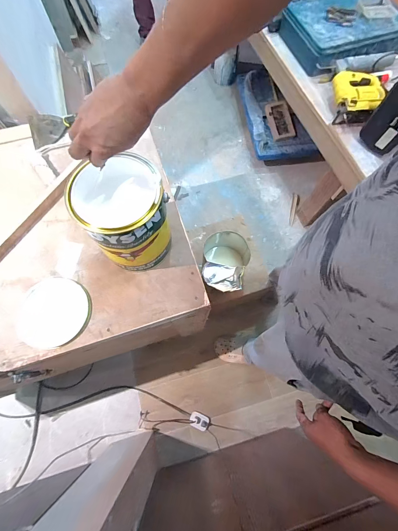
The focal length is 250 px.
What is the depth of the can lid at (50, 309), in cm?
55.5
